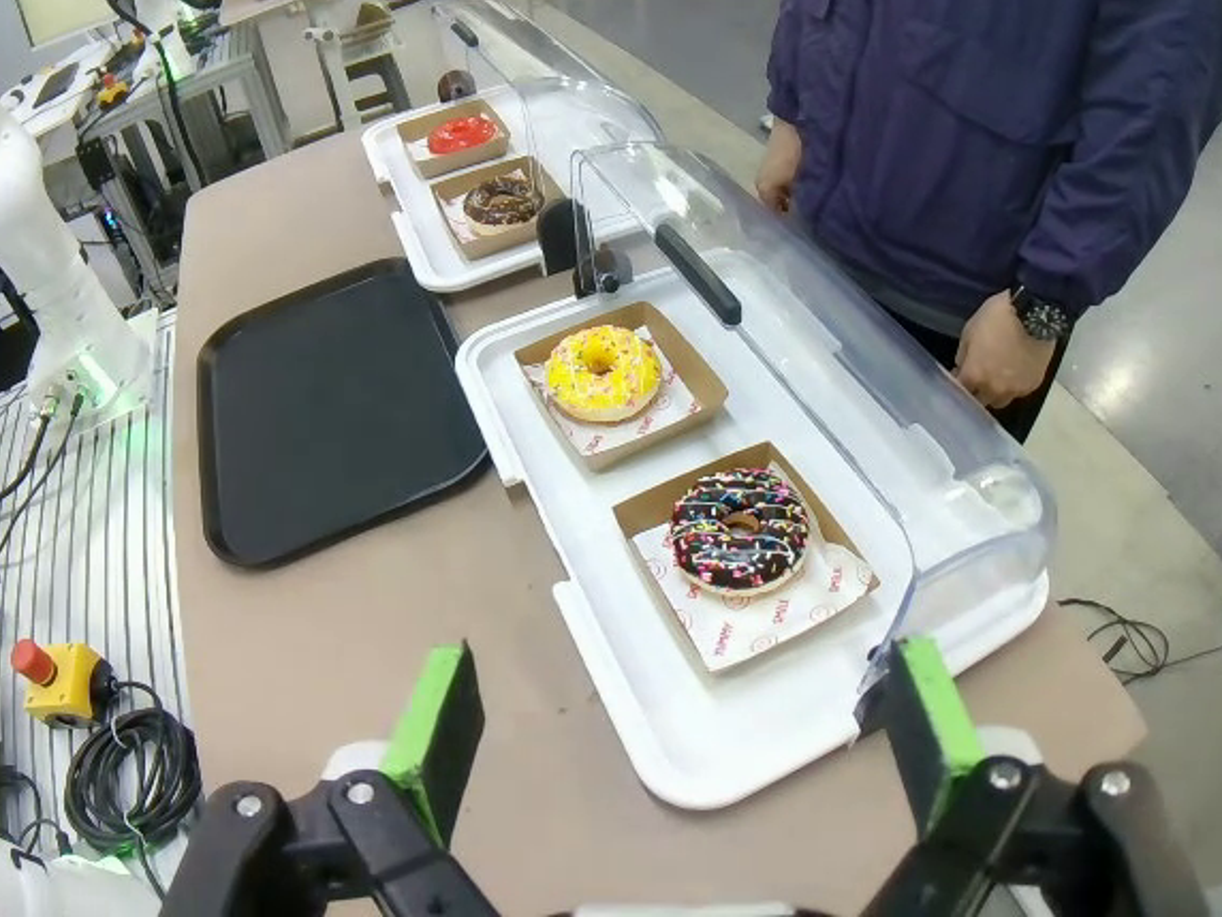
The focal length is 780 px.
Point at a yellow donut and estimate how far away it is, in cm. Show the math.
Pixel: (601, 370)
Opposite edges: (548, 386), (659, 364)
Span in the image = sqrt((659 - 548)**2 + (386 - 364)**2) = 113 px
Real span ~ 9.1 cm
Distance from the camera = focal length * real span / span in the image = 780 * 9.1 / 113 = 62.8 cm
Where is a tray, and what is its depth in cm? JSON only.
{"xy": [321, 383], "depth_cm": 73.5}
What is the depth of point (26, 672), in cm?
58.3
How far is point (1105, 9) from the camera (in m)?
0.437
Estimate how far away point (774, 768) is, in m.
0.400
